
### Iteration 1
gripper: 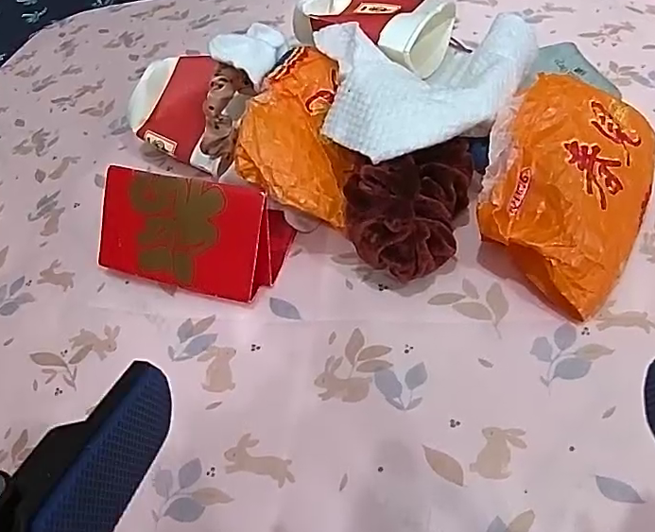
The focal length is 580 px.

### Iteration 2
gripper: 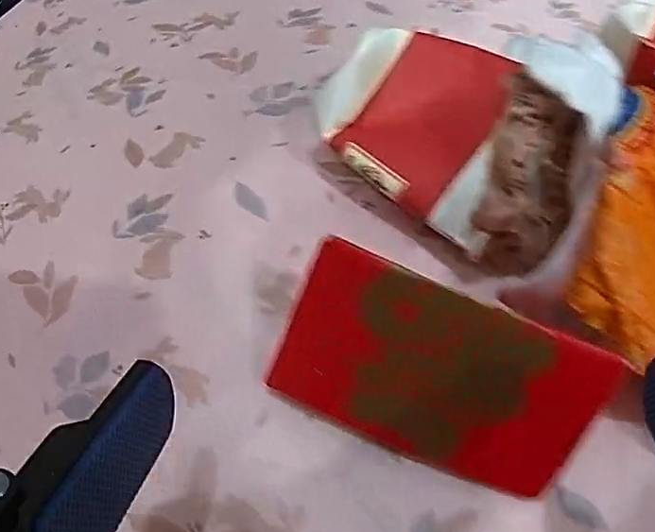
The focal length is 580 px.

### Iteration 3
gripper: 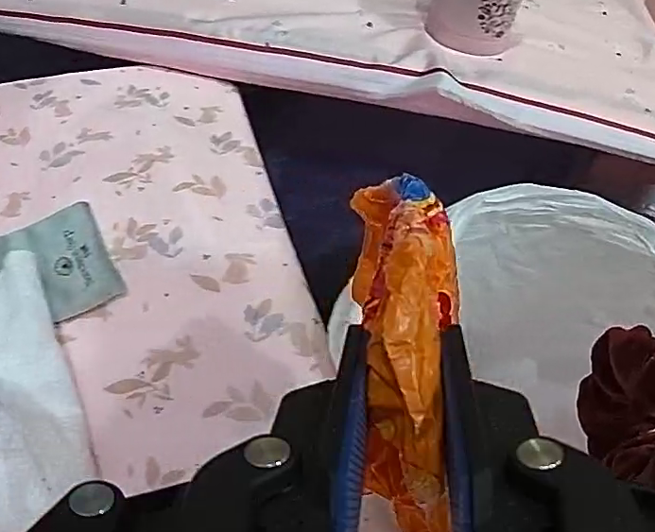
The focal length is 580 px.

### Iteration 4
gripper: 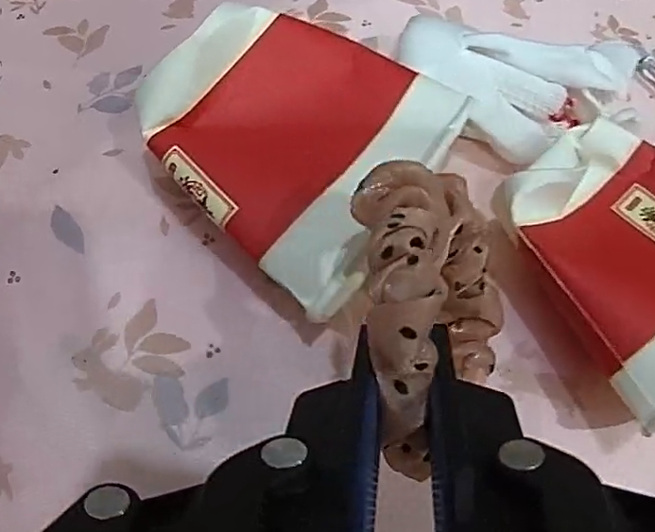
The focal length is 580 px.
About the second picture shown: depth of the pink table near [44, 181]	24 cm
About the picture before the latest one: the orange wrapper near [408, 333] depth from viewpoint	11 cm
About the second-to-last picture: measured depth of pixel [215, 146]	40 cm
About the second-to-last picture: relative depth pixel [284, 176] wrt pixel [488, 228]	34 cm
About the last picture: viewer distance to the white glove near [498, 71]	19 cm
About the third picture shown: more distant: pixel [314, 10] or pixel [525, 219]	pixel [314, 10]
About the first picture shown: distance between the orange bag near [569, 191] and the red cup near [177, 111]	23 cm
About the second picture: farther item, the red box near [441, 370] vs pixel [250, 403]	pixel [250, 403]
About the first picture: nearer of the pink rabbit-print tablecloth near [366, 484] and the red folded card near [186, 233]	the pink rabbit-print tablecloth
